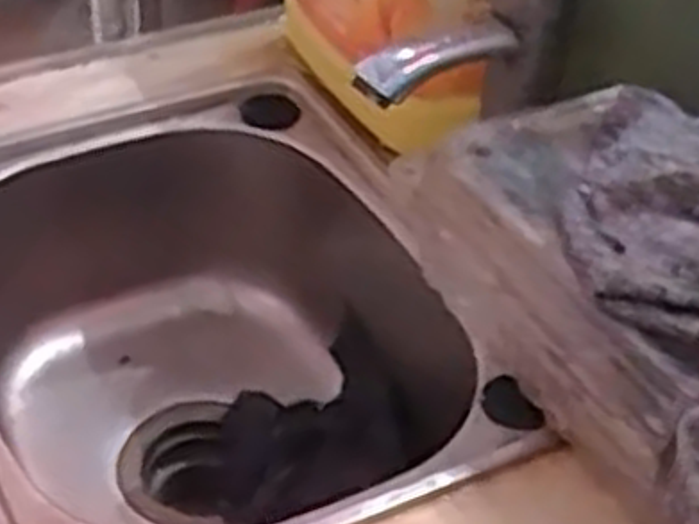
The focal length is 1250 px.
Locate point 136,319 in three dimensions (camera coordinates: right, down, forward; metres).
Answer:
(-0.151, 0.040, 0.882)

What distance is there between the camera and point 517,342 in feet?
2.044

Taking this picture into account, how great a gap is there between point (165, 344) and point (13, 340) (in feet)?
0.349

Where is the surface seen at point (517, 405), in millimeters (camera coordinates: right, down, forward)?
(87, 74, 653)

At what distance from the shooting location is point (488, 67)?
0.734 meters

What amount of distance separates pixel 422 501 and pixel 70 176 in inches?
14.49

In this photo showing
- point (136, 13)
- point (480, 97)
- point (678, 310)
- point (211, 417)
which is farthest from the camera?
point (136, 13)

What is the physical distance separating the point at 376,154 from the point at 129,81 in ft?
0.623

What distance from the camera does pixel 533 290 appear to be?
1.956 ft

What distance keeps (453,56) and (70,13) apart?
0.371 metres

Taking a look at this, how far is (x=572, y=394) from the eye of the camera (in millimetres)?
593

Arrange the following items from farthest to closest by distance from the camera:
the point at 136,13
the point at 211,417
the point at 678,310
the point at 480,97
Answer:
the point at 136,13 > the point at 211,417 > the point at 480,97 > the point at 678,310

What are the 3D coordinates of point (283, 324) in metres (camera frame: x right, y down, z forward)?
(-0.047, 0.044, 0.888)

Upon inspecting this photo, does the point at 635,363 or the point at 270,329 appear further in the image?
the point at 270,329

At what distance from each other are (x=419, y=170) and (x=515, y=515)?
7.40 inches

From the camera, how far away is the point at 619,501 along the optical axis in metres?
0.608

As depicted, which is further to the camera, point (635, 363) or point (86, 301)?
point (86, 301)

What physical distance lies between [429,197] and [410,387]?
0.750 feet

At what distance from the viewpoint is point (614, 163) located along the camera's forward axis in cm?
63.8

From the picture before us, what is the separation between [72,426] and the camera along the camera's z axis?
0.812 m

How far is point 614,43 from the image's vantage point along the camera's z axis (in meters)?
0.763

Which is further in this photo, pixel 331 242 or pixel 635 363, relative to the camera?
pixel 331 242

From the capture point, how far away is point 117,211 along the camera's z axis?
2.846 feet
